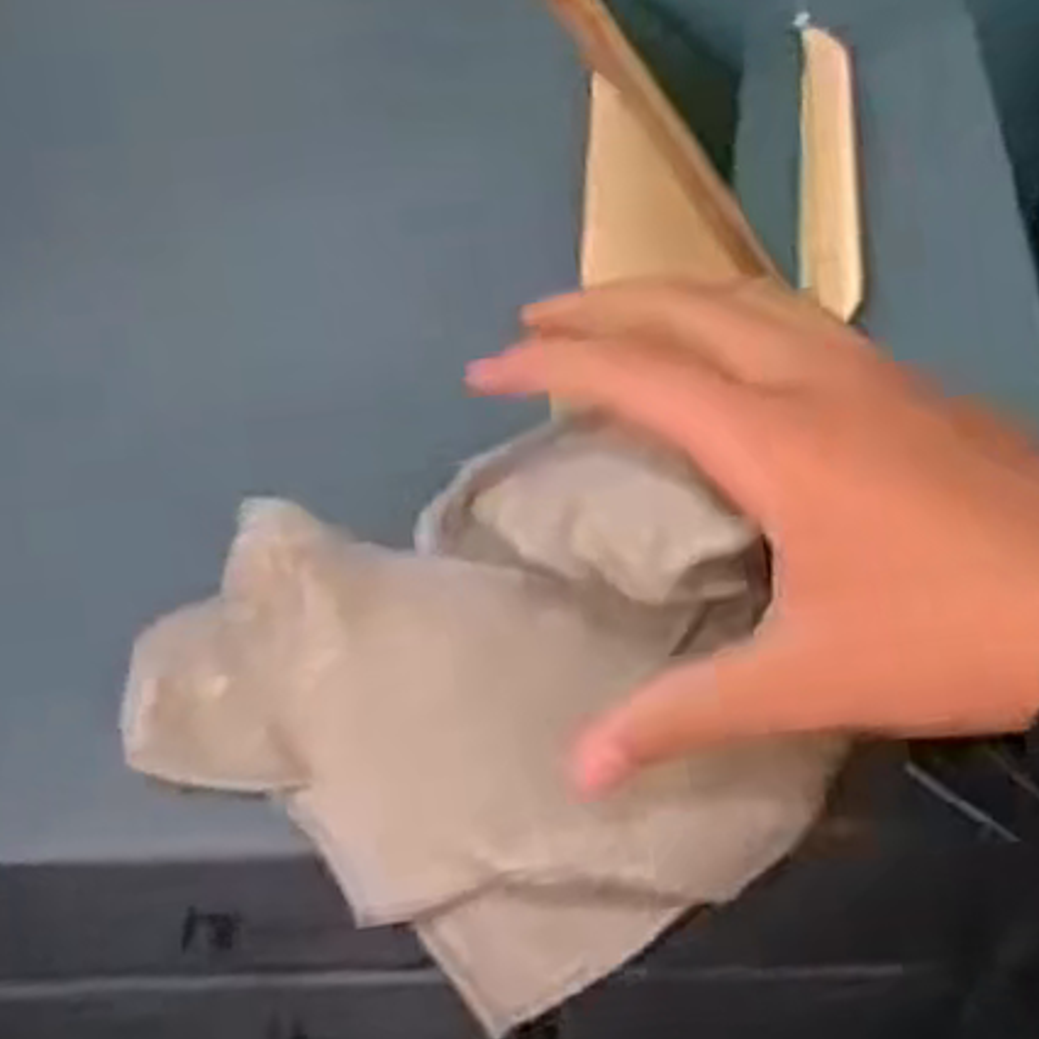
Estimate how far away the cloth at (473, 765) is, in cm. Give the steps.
Edge pixels: (243, 503), (753, 880)
Actual span ≈ 16.7 cm
Span in pixels = √((753 − 243)² + (880 − 503)²) = 634 px
Focal length ≈ 1660 px
Depth = focal length × actual span / span in pixels = 1660 × 16.7 / 634 = 43.7 cm
